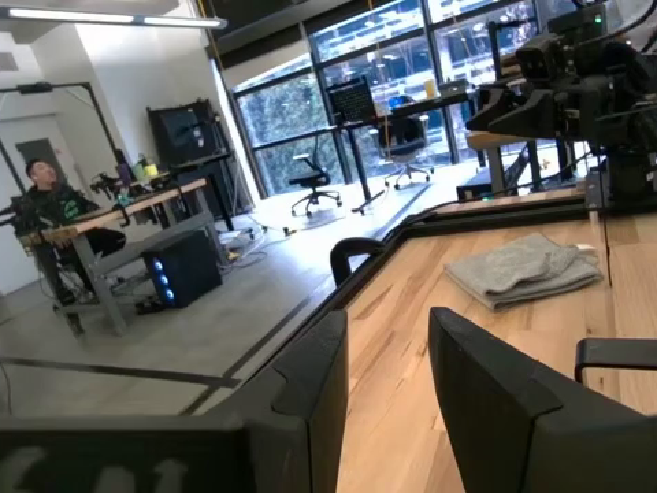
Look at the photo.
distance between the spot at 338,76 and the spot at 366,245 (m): 5.046
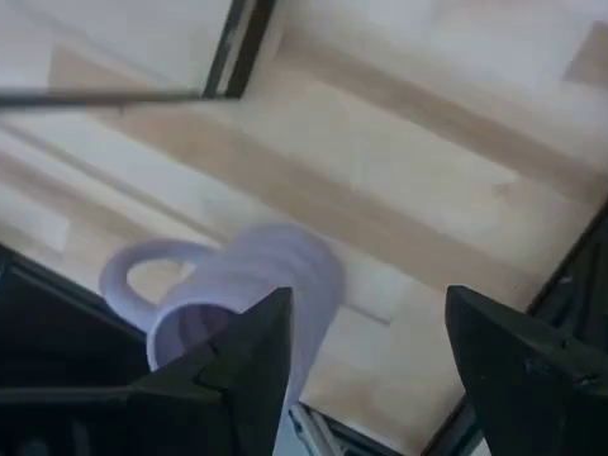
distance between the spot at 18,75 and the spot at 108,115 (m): 0.077
